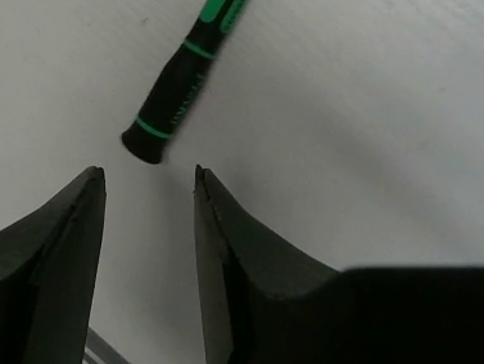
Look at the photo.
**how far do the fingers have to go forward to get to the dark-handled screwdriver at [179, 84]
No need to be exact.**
About 0.05m along the axis.

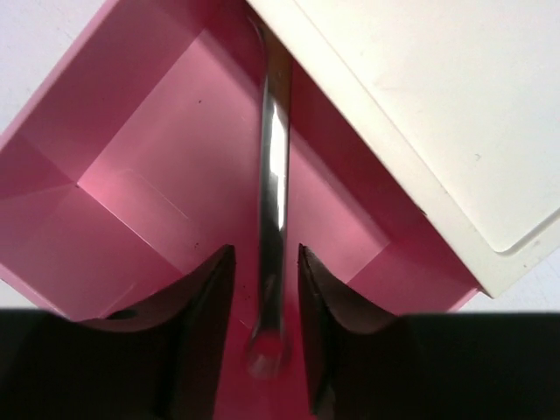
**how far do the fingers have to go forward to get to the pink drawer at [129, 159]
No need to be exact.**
About 0.05m along the axis.

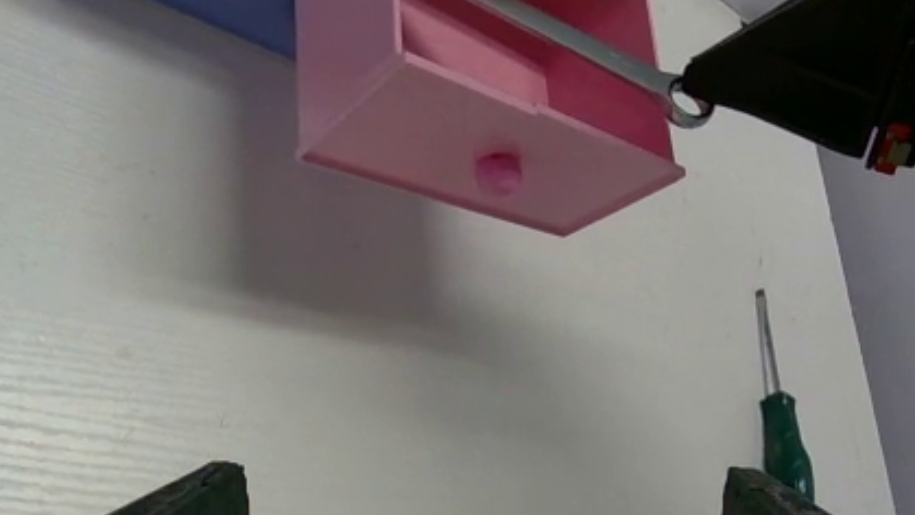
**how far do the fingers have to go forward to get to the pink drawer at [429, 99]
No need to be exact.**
About 0.19m along the axis.

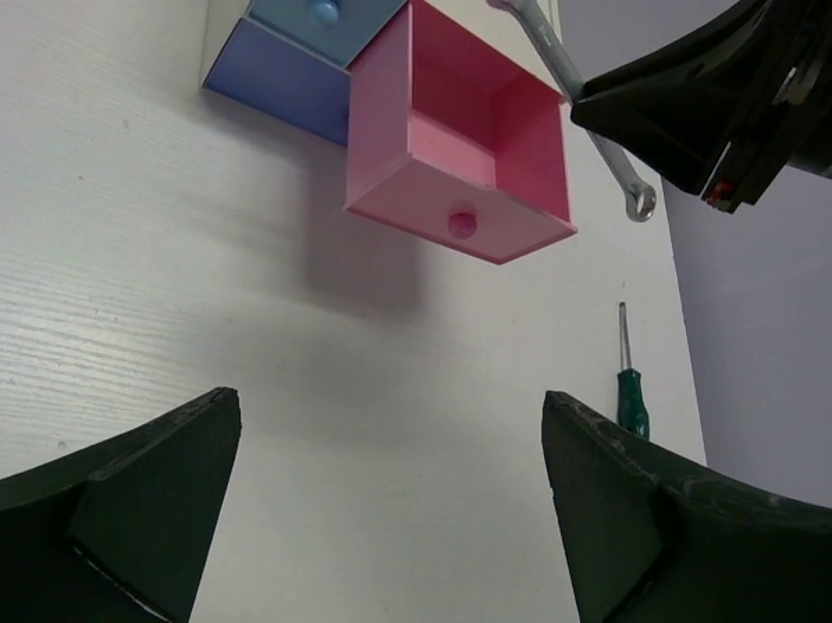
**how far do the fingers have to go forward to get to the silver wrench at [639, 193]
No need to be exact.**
About 0.21m along the axis.

